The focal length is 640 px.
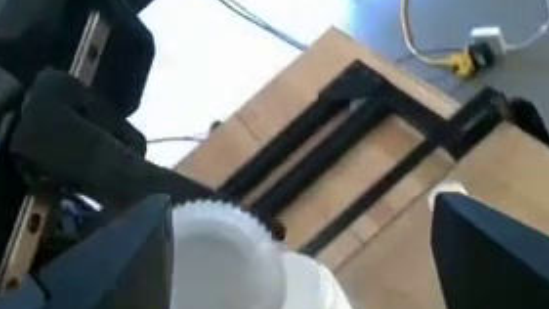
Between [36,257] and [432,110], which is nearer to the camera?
[36,257]

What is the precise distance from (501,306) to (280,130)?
2.067ft

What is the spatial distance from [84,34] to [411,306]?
23.0 centimetres

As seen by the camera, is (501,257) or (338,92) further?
(338,92)

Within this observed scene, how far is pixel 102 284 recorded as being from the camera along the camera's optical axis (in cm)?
7.2

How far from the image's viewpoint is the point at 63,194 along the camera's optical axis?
0.18 metres

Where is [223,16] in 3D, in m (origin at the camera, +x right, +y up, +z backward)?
(-0.208, 0.565, -2.551)

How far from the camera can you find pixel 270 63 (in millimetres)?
2202

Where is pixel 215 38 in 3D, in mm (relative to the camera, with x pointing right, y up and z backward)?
(-234, 465, -2489)

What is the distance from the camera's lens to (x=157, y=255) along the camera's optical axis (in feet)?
0.30

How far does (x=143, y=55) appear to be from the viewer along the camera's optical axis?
0.23m

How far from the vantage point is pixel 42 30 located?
0.658ft

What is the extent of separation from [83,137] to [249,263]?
0.08 m

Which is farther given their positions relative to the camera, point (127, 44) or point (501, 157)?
point (501, 157)

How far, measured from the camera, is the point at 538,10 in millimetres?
1749

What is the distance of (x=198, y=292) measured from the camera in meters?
0.13

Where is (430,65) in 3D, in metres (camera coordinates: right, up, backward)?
(0.451, 0.259, -1.831)

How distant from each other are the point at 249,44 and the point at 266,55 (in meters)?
0.14

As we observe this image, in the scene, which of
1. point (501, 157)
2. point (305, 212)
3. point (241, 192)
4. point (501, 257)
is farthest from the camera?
point (241, 192)

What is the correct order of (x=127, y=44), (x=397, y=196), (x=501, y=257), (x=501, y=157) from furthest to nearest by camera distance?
(x=397, y=196), (x=501, y=157), (x=127, y=44), (x=501, y=257)

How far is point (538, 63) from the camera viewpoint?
5.412ft

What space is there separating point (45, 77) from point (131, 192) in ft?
0.14
